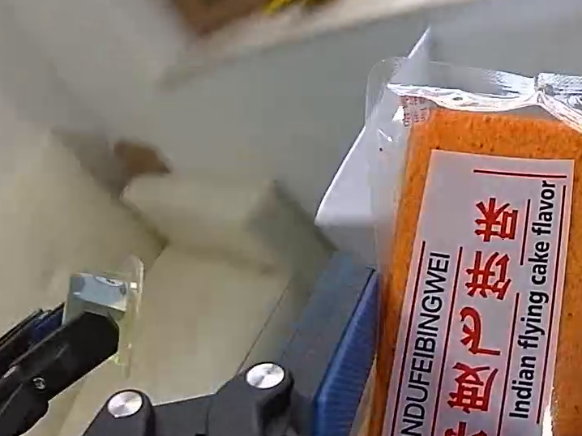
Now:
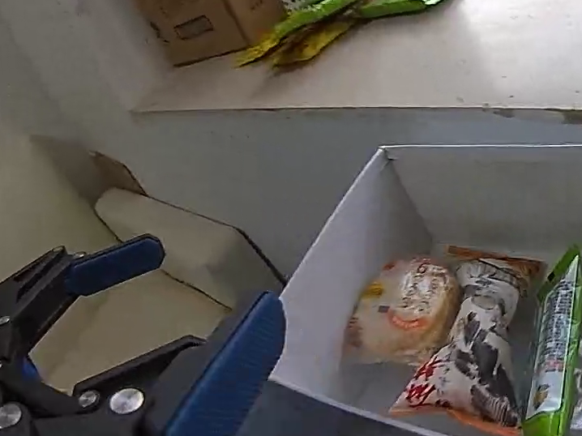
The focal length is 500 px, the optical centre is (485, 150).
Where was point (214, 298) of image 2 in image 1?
[250, 258]
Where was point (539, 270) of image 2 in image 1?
out of view
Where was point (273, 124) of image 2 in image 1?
[311, 49]
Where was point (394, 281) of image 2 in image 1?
hidden
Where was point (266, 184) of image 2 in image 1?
[302, 120]
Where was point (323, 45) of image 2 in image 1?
out of view
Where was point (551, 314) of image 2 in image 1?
out of view
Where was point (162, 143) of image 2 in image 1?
[191, 105]
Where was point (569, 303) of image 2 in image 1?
out of view
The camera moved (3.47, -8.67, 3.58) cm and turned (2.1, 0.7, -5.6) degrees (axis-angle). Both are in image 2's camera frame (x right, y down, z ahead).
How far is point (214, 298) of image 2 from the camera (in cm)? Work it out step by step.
In image 1: (250, 258)
Lens distortion: too large to triangulate
Depth by eye ≈ 82.5 cm
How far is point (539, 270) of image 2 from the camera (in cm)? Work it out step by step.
In image 1: out of view, so can't triangulate
Depth by eye ≈ 39.1 cm
